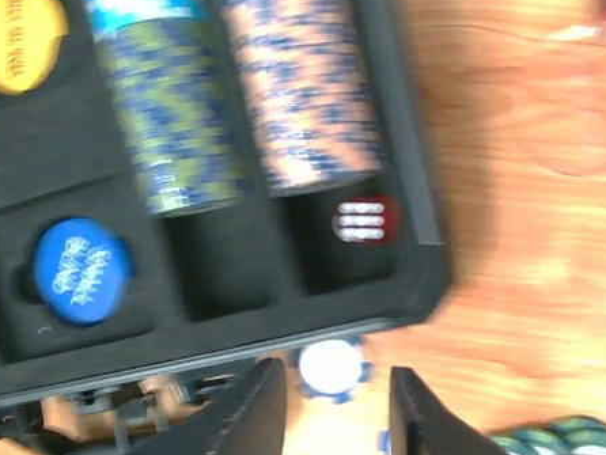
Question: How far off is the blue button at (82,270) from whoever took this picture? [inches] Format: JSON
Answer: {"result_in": 10.4}

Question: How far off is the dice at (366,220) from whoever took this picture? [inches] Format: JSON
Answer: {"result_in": 8.5}

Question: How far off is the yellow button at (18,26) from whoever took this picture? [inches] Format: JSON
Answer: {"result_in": 10.0}

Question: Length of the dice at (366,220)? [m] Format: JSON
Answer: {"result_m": 0.025}

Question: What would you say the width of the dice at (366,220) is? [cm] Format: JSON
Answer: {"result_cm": 1.7}

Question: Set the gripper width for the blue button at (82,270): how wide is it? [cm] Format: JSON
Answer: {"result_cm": 4.9}

